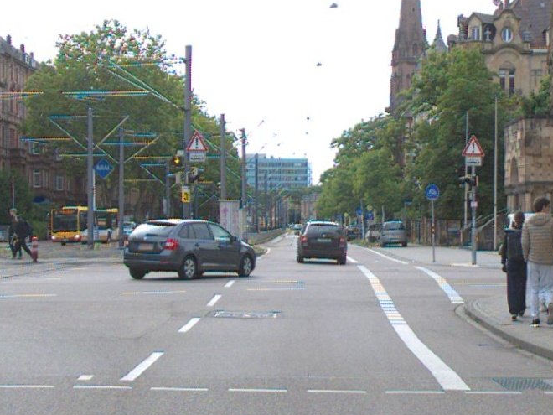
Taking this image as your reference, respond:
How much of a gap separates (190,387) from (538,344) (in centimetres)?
632

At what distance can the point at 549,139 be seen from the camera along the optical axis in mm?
71676

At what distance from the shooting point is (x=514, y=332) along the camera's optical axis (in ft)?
62.2

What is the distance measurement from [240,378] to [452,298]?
14.7 metres

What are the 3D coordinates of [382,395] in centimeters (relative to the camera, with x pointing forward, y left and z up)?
(1182, -93, -157)

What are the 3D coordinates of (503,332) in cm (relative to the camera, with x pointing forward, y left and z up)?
(1955, -331, -173)

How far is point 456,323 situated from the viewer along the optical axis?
21.4 metres

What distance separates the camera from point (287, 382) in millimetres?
12685

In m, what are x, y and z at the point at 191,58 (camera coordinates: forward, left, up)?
(50.45, 3.15, 5.27)

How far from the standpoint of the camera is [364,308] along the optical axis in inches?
942

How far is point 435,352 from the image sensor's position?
1620 cm

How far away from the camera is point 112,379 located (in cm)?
1293

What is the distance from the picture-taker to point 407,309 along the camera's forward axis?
23975mm

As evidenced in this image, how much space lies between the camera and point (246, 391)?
39.2 ft
